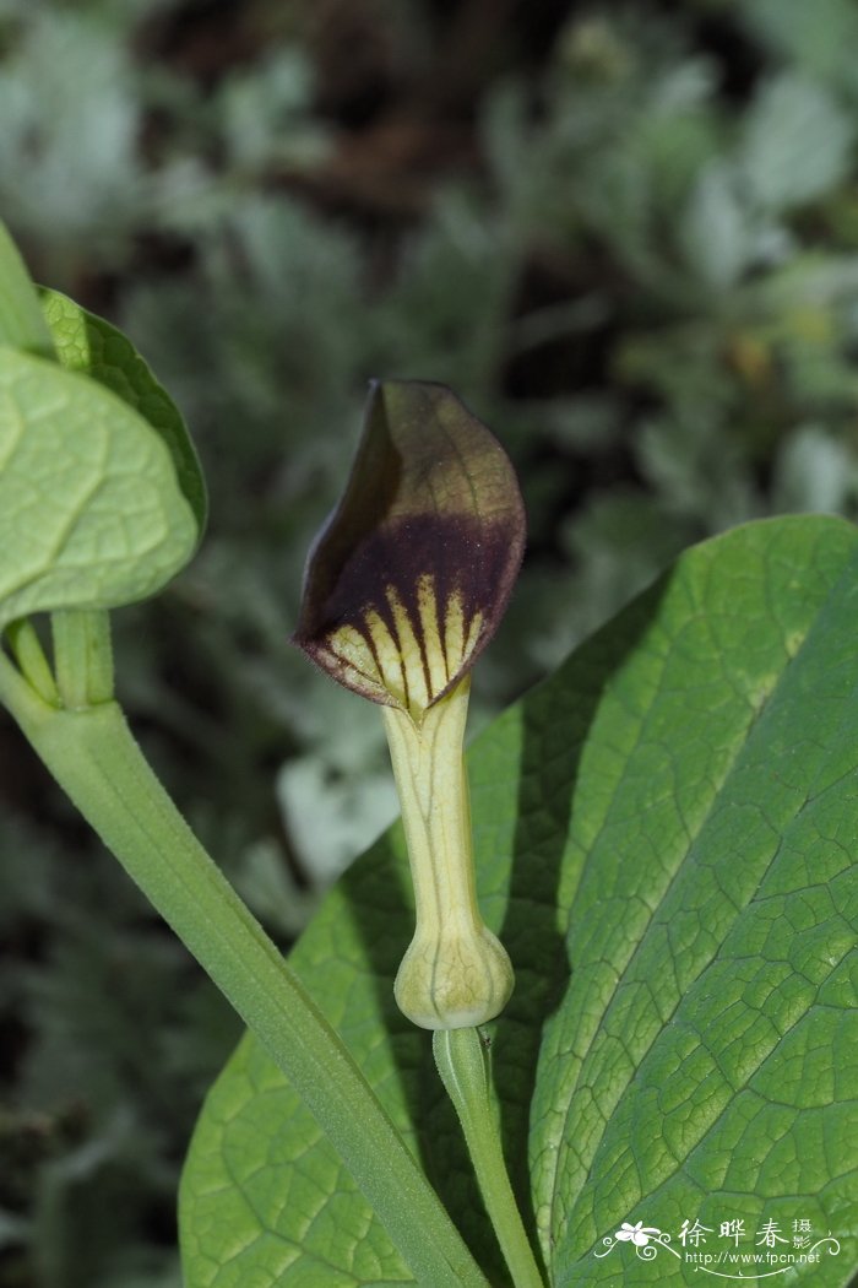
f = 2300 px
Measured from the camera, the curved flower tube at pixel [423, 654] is 144 mm away.
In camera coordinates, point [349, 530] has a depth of 138 mm.
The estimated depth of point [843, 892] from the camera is 150 mm.
